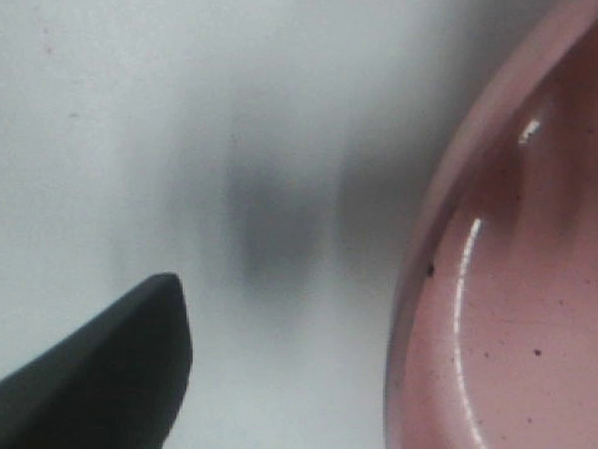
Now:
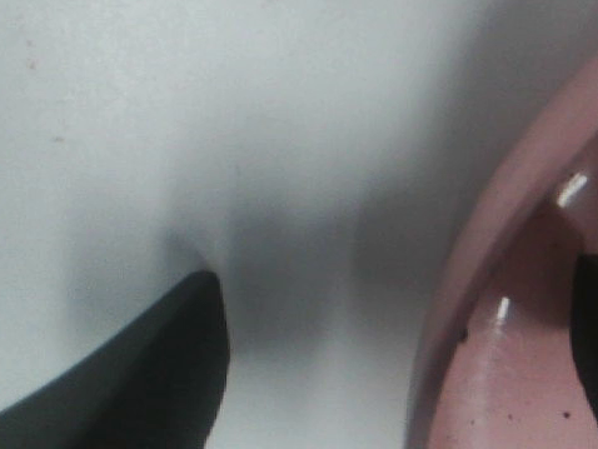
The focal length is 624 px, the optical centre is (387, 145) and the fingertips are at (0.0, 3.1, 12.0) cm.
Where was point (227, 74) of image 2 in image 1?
[219, 53]
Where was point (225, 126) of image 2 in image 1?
[219, 99]
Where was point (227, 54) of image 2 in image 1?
[219, 35]
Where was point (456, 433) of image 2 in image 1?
[437, 369]
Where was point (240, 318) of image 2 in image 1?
[239, 266]
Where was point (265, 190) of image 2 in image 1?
[256, 155]
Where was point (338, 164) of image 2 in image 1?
[321, 129]
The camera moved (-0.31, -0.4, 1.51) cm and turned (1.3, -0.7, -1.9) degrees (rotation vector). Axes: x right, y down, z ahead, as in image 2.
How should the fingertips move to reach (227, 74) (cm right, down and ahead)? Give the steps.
In image 1: (219, 53)
Lens distortion: small
With the camera's turn undone = (219, 53) rotated by (-1.3, 0.7, 1.9) degrees = (231, 62)
Disparity in y = 62 - 74 = -12 px
Pixels from centre = 62 - 145 = -83 px
Depth = (focal length * move down - pixels from centre * move ahead) / disparity = (624 * (-0.4) - (-83) * 1.51) / (-12) = (-249.6 - (-125.33)) / (-12) = -124.27 / (-12) = 10.4 cm
Right of the camera = (x - centre x) * depth / focal length = (227 - 387) * 10.4 / 624 = -2.7 cm
Down from the camera = (y - centre y) * depth / focal length = (74 - 145) * 10.4 / 624 = -1.2 cm
Offset = (right, down, depth) - fingertips = (-2.7, -1.2, 10.4) - (0.0, 3.1, 12.0) = (-2.7, -4.3, -1.6) cm
Is that point where the fingertips would close? no
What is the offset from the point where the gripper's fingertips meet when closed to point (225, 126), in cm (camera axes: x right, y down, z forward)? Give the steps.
In image 1: (219, 99)
Lens distortion: small
With the camera's turn undone = (219, 99) rotated by (-1.3, 0.7, 1.9) degrees = (229, 108)
Disparity in y = 108 - 126 = -18 px
Pixels from centre = 108 - 145 = -37 px
Depth = (focal length * move down - pixels from centre * move ahead) / disparity = (624 * (-0.4) - (-37) * 1.51) / (-18) = (-249.6 - (-55.87)) / (-18) = -193.73 / (-18) = 10.8 cm
Right of the camera = (x - centre x) * depth / focal length = (225 - 387) * 10.8 / 624 = -2.8 cm
Down from the camera = (y - centre y) * depth / focal length = (126 - 145) * 10.8 / 624 = -0.3 cm
Offset = (right, down, depth) - fingertips = (-2.8, -0.3, 10.8) - (0.0, 3.1, 12.0) = (-2.8, -3.4, -1.2) cm
Is that point where the fingertips would close? no
